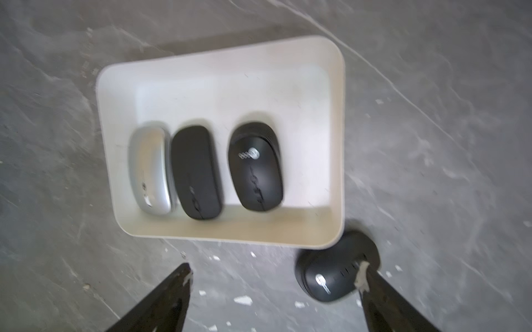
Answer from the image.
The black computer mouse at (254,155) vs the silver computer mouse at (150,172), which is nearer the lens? The black computer mouse
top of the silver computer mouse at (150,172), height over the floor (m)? About 0.022 m
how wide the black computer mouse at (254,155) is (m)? About 0.057 m
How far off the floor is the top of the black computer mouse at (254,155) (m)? About 0.033 m
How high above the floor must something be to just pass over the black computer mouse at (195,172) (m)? About 0.023 m
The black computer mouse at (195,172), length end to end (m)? About 0.111 m
